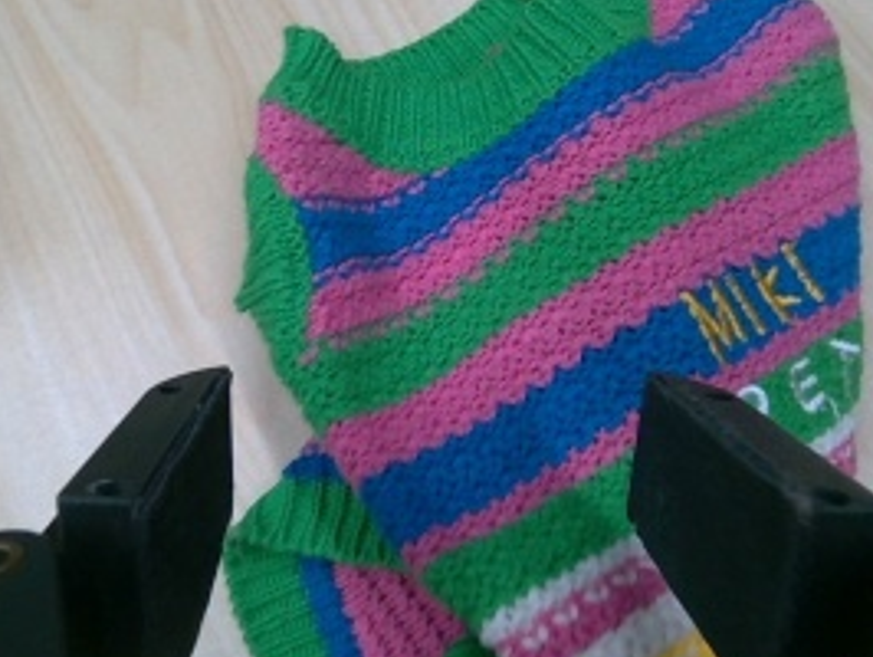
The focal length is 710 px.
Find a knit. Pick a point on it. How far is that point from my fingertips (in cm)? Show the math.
Where the fingertips would meet: at (419, 419), depth ≈ 11.2 cm
Knit: at (556, 188), depth ≈ 13.9 cm
Forward = object depth − fingertip depth = 13.9 − 11.2 = 2.7 cm
Right of the fingertips ≈ 2.9 cm
Down from the fingertips ≈ -4.3 cm
Straight-line distance = √(forward² + right² + down²) = √(2.7² + 2.9² + (-4.3)²) = 5.8 cm
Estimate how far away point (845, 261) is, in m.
0.134
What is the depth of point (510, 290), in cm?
13.5
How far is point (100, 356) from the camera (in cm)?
18.5
